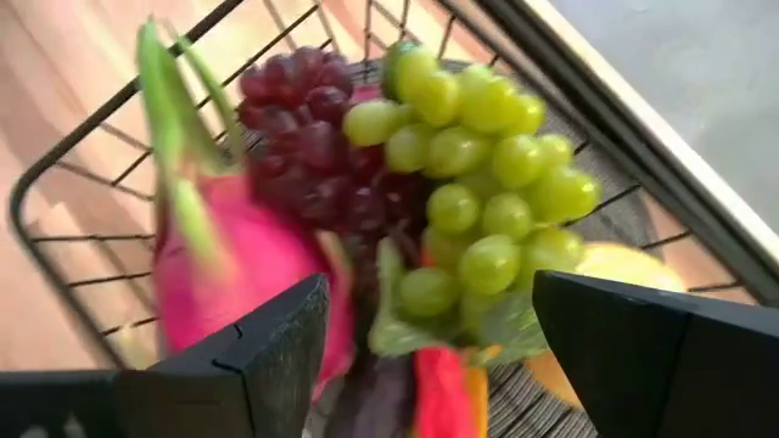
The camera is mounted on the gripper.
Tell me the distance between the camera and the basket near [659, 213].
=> 11.5 inches
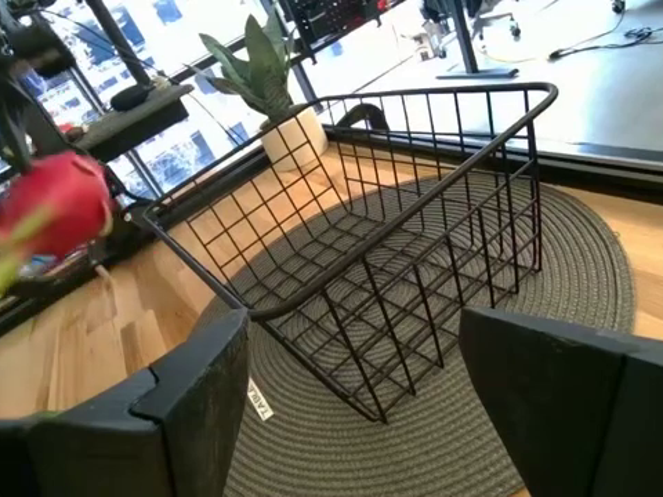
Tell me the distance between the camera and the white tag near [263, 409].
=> 12.9 inches
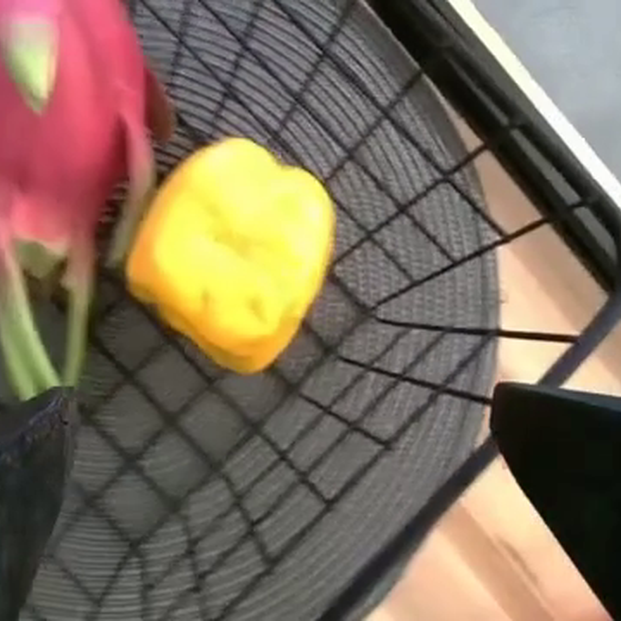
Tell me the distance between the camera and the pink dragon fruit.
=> 7.1 inches
